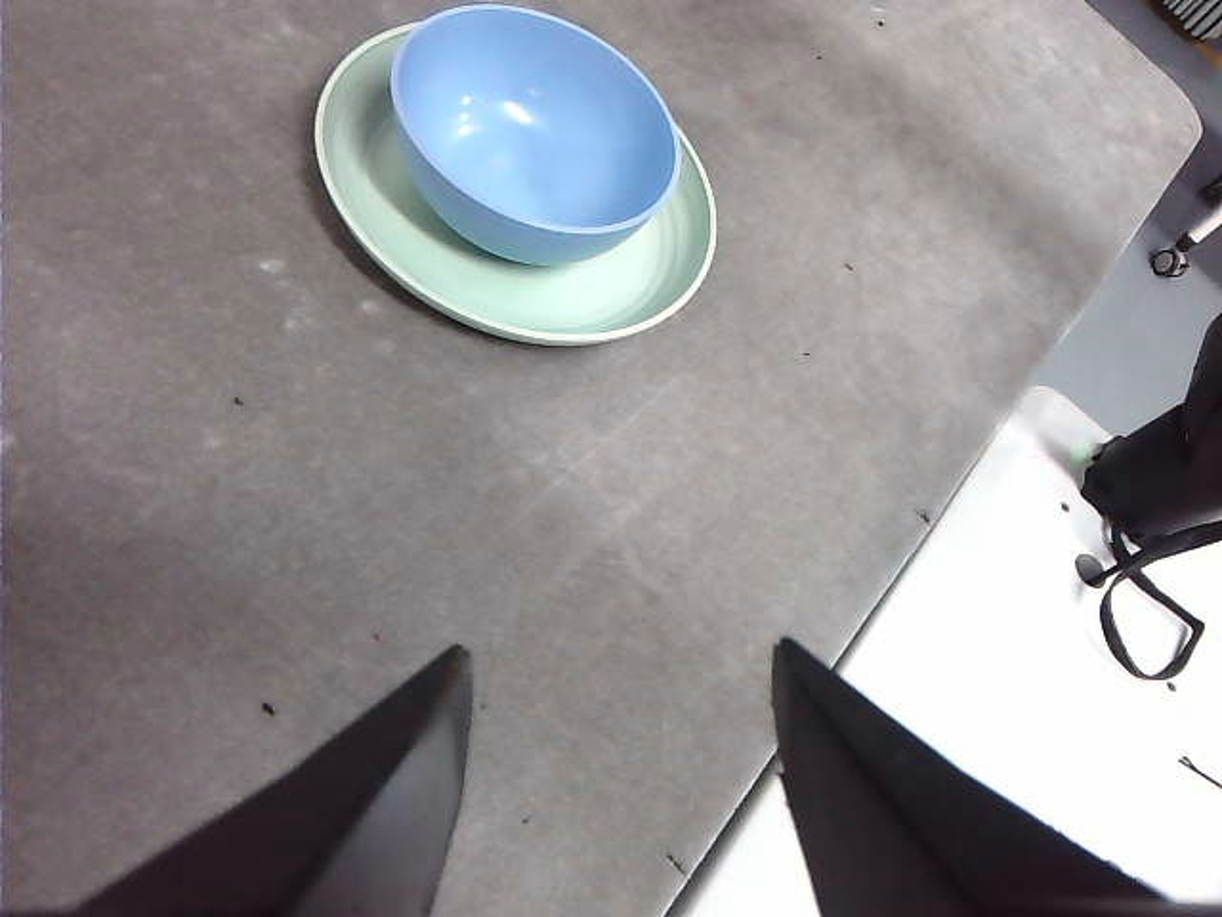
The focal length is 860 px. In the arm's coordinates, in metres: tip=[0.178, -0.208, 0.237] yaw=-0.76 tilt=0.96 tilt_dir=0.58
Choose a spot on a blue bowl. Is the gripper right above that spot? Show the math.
Blue bowl: pixel (541, 142)
Where the gripper would land: (437, 871)
Gap right in the image ≈ 0.013 m
Gap up in the image ≈ 0.345 m
Image right, in the arm's axes = (cos(yaw), sin(yaw)) = (cos(-0.76), sin(-0.76)) = (0.725, -0.689)
Image up, in the arm's axes = (-sin(yaw), cos(yaw)) = (0.689, 0.725)
Move = gap right · image right + gap up · image up = 0.013 · (0.725, -0.689) + 0.345 · (0.689, 0.725) = (0.247, 0.241) m
New position = tip + move = (0.178, -0.208) + (0.247, 0.241) = (0.425, 0.033) m
Length of the move = √(0.247² + 0.241²) = 0.345 m
Lined up (within 0.02 m)? 0.345 ≥ 0.02, so no
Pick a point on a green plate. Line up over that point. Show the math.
Green plate: pixel (617, 295)
Where the gripper would land: (437, 871)
Gap right in the image ≈ 0.059 m
Gap up in the image ≈ 0.263 m
Image right, in the arm's axes = (cos(yaw), sin(yaw)) = (cos(-0.76), sin(-0.76)) = (0.725, -0.689)
Image up, in the arm's axes = (-sin(yaw), cos(yaw)) = (0.689, 0.725)
Move = gap right · image right + gap up · image up = 0.059 · (0.725, -0.689) + 0.263 · (0.689, 0.725) = (0.224, 0.150) m
New position = tip + move = (0.178, -0.208) + (0.224, 0.150) = (0.402, -0.058) m
Length of the move = √(0.224² + 0.150²) = 0.270 m
Lined up before the move (within 0.02 m)? 0.270 ≥ 0.02, so no
